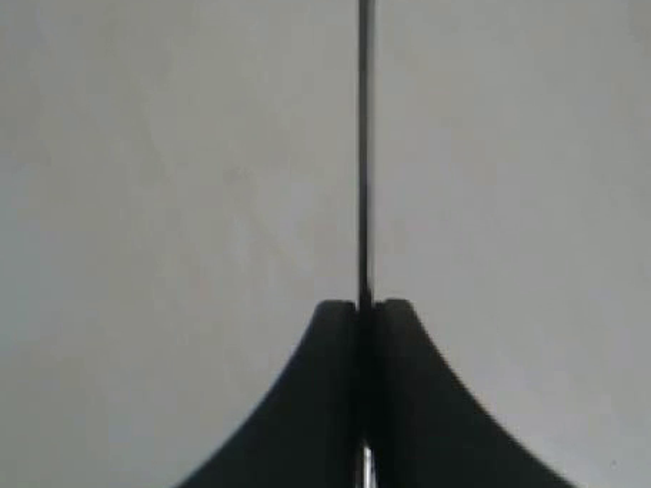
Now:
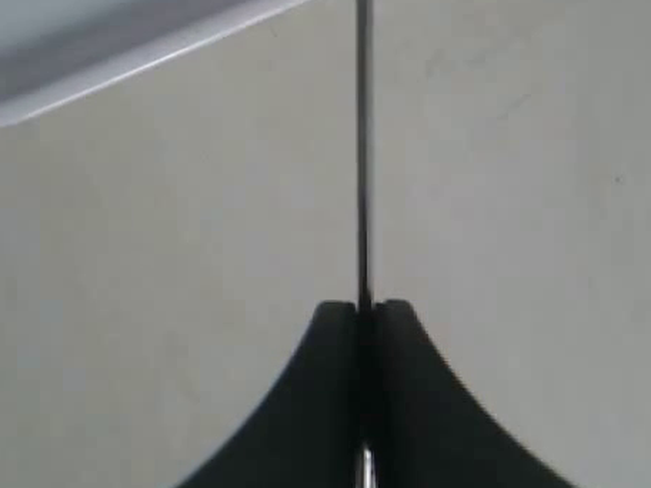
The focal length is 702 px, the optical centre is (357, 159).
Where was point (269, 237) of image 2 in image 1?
[318, 73]
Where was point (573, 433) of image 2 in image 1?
[611, 265]
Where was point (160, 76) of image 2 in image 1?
out of view
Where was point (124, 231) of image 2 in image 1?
[181, 66]
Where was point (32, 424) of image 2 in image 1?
[106, 245]
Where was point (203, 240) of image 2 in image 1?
[256, 75]
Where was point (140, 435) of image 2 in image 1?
[205, 258]
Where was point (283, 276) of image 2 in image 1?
[333, 111]
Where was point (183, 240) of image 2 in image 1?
[237, 75]
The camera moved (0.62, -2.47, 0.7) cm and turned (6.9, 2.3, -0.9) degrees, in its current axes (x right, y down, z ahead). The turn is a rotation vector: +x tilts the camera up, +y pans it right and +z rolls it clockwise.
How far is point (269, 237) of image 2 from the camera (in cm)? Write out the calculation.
In image 1: (318, 73)
Lens distortion: small
Without the rotation = (318, 73) rotated by (-6.9, -2.3, 0.9) degrees = (291, 157)
Shift in y = 157 - 237 = -80 px
Pixels from centre = 157 - 159 = -2 px
Depth = (focal length × move down - pixels from centre × move ahead) / shift = (702 × (-2.47) - (-2) × 0.7) / (-80) = (-1733.94 - (-1.4)) / (-80) = -1732.54 / (-80) = 21.7 cm
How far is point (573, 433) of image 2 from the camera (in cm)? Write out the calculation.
In image 1: (611, 265)
Lens distortion: small
Without the rotation = (611, 265) rotated by (-6.9, -2.3, 0.9) degrees = (583, 355)
Shift in y = 355 - 433 = -78 px
Pixels from centre = 355 - 159 = 196 px
Depth = (focal length × move down - pixels from centre × move ahead) / shift = (702 × (-2.47) - 196 × 0.7) / (-78) = (-1733.94 - 137.2) / (-78) = -1871.14 / (-78) = 24.0 cm
